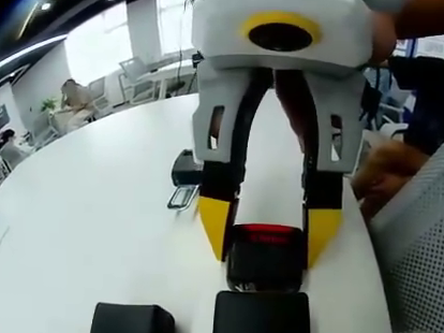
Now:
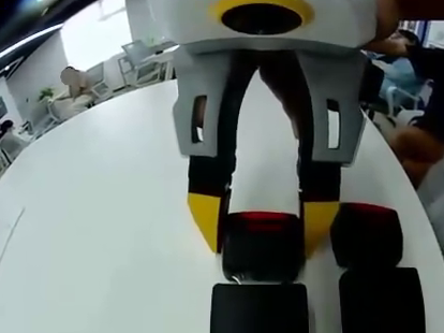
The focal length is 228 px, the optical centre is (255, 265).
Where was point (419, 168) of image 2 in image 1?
[401, 182]
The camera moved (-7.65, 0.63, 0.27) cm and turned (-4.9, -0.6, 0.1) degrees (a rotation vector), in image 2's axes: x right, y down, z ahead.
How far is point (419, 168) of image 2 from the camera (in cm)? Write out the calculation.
Same point in image 1: (401, 182)
Lens distortion: too large to triangulate
Estimated depth ~ 55.4 cm
